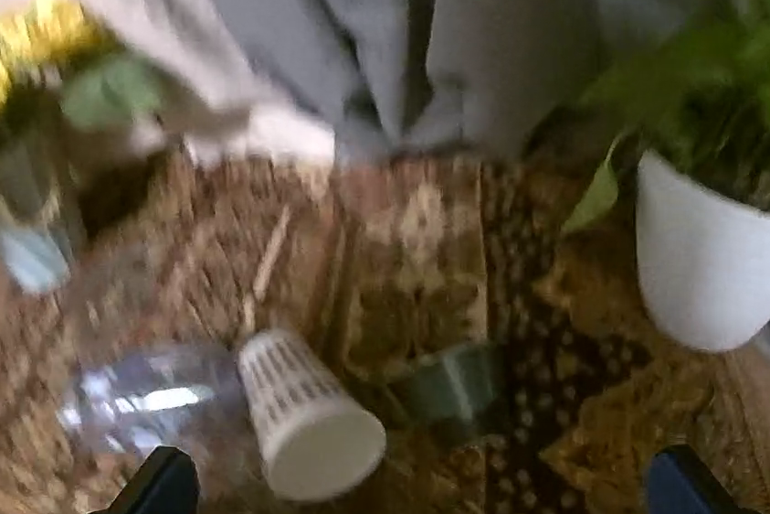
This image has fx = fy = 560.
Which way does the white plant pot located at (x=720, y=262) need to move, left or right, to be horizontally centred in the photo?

left

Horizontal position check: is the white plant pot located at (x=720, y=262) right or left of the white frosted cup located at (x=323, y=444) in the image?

right

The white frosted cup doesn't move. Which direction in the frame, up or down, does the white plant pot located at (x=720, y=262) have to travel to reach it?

down

